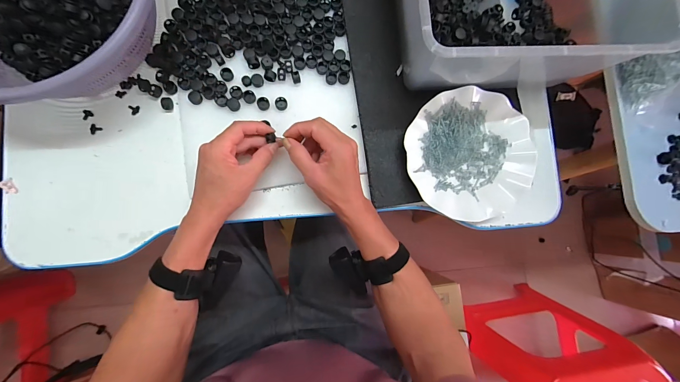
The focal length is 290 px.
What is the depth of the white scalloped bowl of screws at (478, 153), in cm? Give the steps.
Edges: (470, 85), (470, 222)
Physical size ~ 19.5 cm
Apparent size = 222 - 85 = 137 px
Distance from the camera = focal length * physical size / apparent size = 290 * 19.5 / 137 = 41.3 cm
